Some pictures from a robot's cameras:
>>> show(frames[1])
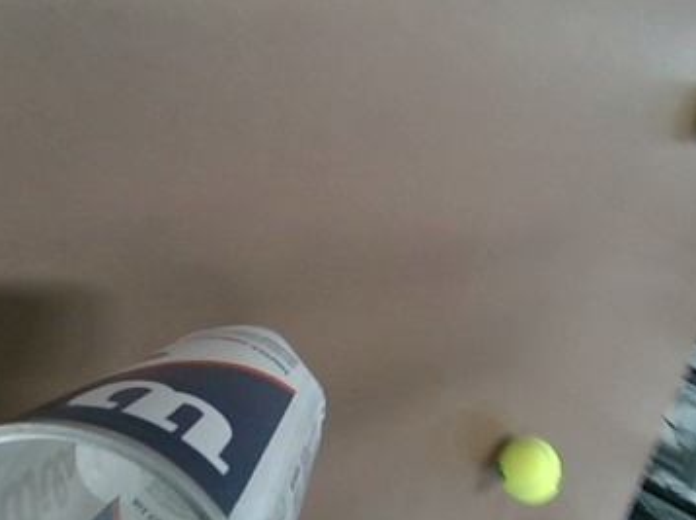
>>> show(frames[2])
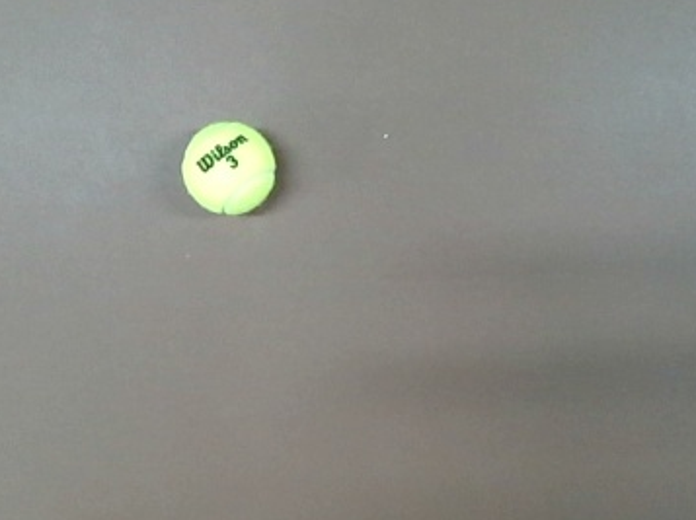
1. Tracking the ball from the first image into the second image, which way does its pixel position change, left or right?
left
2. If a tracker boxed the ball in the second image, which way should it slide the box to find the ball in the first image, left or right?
right
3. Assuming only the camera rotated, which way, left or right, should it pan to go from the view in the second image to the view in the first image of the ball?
left
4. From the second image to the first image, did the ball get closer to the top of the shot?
no
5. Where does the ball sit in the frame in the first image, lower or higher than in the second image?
lower
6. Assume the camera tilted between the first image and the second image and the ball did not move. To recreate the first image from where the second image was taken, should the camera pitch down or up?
up
